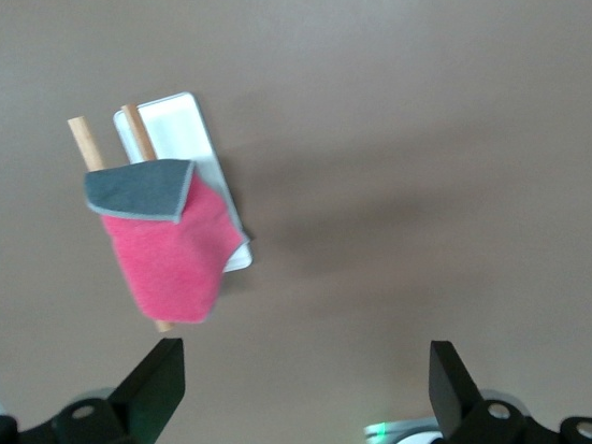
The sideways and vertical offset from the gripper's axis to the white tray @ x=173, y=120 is 19 cm left and 12 cm up.
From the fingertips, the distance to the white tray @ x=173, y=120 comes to 42 cm.
